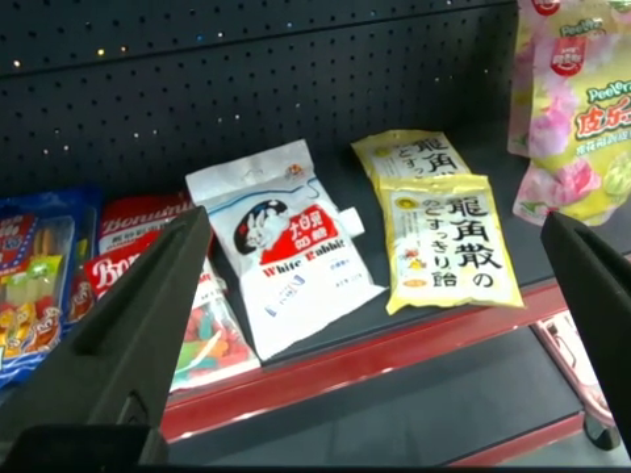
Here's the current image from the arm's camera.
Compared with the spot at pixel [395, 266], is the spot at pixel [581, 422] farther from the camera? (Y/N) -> Y
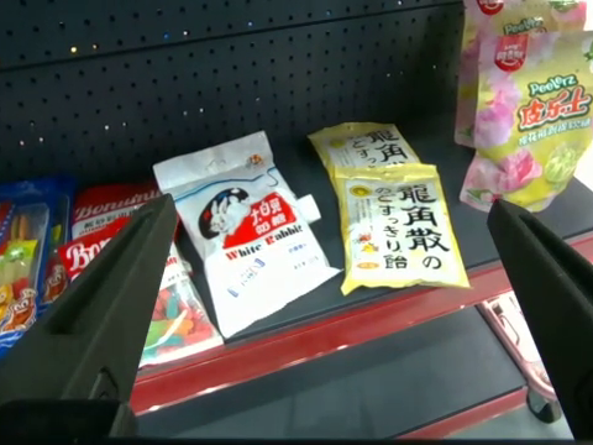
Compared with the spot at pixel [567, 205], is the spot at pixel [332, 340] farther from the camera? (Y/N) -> N
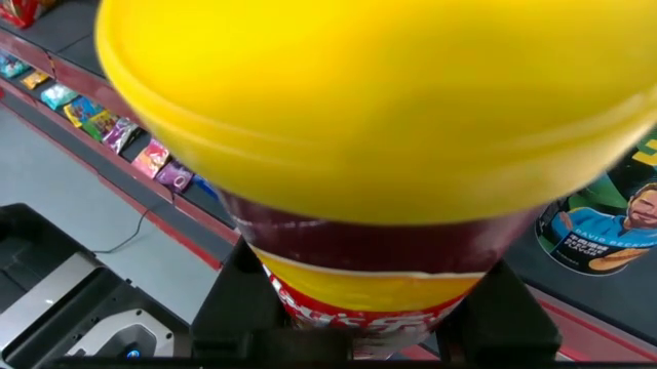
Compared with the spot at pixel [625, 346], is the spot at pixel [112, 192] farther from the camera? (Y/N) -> Y
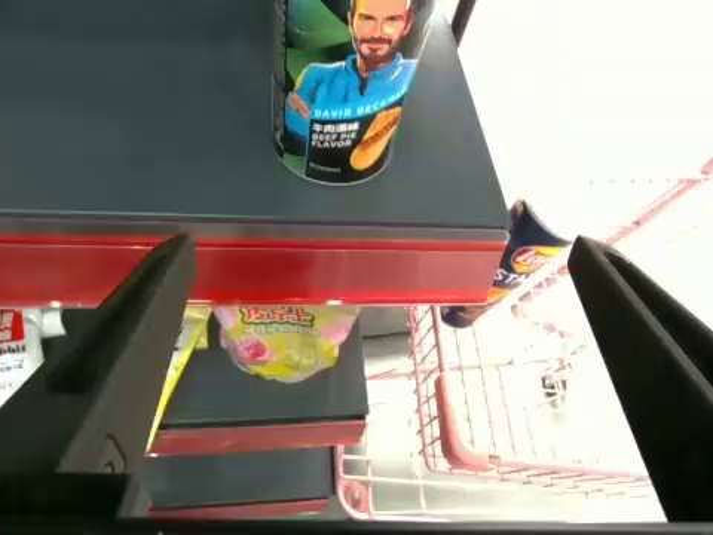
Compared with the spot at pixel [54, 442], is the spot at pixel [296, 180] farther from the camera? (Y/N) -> Y
